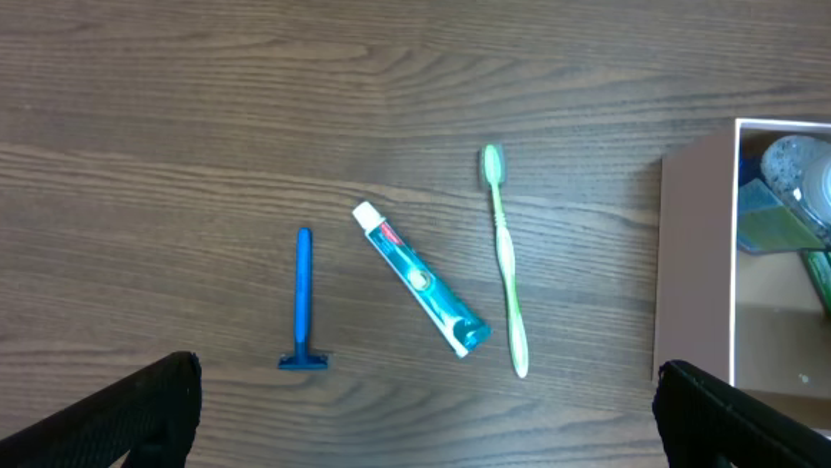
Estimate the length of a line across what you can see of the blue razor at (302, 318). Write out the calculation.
Actual span ~ 11.3 cm
Edges: (302, 228), (302, 369)
Span in the image = 369 - 228 = 141 px
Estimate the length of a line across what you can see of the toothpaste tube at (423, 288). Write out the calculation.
Actual span ~ 14.3 cm
Edges: (354, 215), (477, 345)
Span in the image = sqrt((477 - 354)**2 + (345 - 215)**2) = 179 px
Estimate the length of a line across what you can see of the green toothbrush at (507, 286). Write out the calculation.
Actual span ~ 18.4 cm
Edges: (490, 144), (518, 375)
Span in the image = sqrt((518 - 490)**2 + (375 - 144)**2) = 233 px
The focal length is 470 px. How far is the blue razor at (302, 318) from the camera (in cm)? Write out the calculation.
Depth = focal length * actual span / span in the image = 470 * 11.3 / 141 = 37.7 cm
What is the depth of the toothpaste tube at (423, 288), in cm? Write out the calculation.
Depth = focal length * actual span / span in the image = 470 * 14.3 / 179 = 37.5 cm
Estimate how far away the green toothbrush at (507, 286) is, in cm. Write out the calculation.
Depth = focal length * actual span / span in the image = 470 * 18.4 / 233 = 37.1 cm
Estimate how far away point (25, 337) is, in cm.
39.2
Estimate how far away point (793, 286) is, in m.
0.369
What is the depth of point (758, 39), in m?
0.396
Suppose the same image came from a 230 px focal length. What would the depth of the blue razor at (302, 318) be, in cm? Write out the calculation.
Depth = focal length * actual span / span in the image = 230 * 11.3 / 141 = 18.4 cm
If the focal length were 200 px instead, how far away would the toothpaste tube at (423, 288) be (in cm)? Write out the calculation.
Depth = focal length * actual span / span in the image = 200 * 14.3 / 179 = 16.0 cm
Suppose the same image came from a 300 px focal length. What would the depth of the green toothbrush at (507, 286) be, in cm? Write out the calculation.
Depth = focal length * actual span / span in the image = 300 * 18.4 / 233 = 23.7 cm
